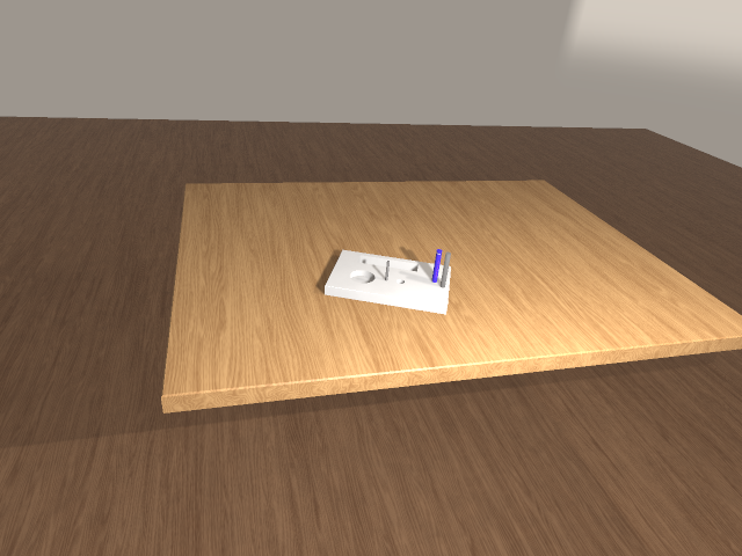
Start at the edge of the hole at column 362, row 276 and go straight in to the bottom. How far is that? approx. 1 centimetre
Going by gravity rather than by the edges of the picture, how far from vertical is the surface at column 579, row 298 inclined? approx. 90°
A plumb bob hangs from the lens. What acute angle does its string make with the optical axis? approx. 60°
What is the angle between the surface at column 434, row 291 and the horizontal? approx. 1°
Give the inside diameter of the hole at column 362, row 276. approx. 4 centimetres
